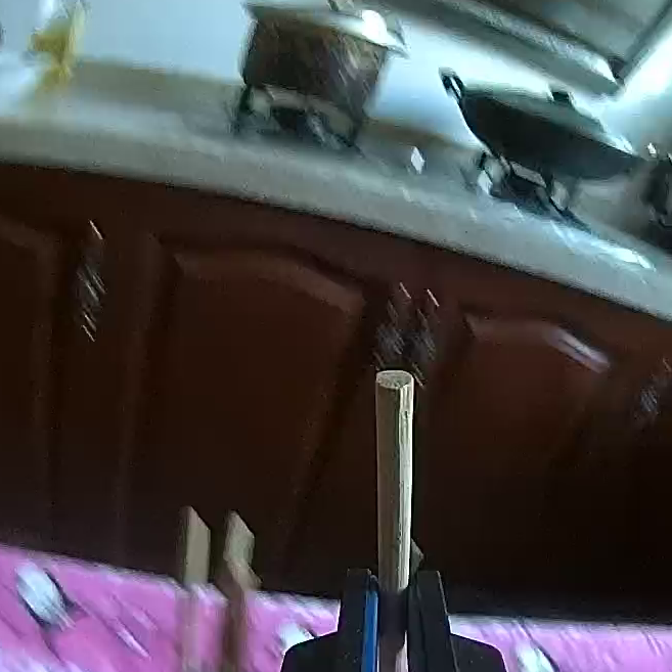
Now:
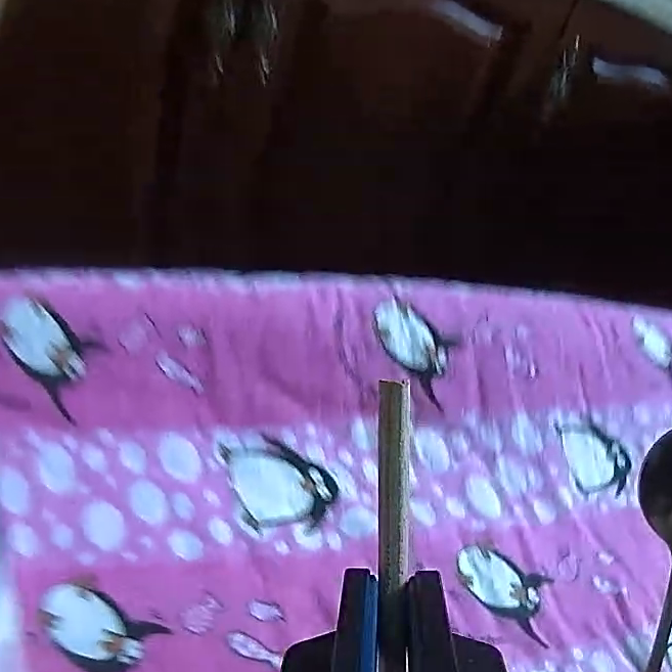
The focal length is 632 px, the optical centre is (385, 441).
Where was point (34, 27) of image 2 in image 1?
[234, 315]
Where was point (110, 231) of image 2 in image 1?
[269, 491]
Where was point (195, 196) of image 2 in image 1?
[345, 475]
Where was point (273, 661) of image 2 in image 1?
out of view
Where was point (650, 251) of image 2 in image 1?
out of view
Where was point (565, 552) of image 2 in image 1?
out of view
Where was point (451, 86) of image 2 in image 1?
[562, 404]
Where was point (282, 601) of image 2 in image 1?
out of view
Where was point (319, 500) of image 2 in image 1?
out of view
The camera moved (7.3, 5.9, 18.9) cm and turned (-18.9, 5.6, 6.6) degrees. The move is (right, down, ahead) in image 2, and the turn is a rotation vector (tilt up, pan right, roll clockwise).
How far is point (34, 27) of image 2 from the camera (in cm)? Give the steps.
Same point in image 1: (234, 315)
Lens distortion: too large to triangulate
Depth ≈ 47.5 cm
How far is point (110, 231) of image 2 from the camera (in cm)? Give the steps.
Same point in image 1: (269, 491)
Lens distortion: too large to triangulate
Depth ≈ 71.2 cm
